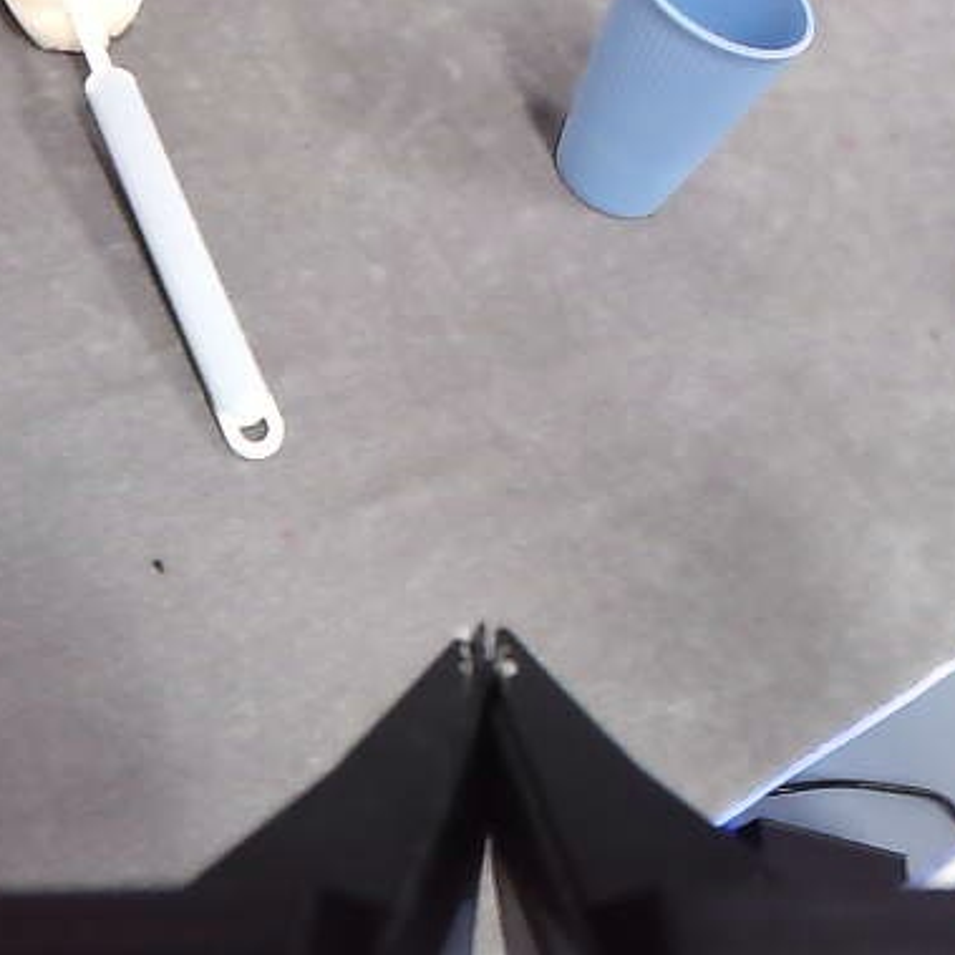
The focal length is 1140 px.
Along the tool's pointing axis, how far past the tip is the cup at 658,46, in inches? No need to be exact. 14 inches
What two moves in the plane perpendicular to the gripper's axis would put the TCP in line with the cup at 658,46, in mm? right by 69 millimetres, up by 58 millimetres
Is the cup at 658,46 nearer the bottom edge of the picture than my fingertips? no
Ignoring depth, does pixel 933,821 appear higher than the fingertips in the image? no
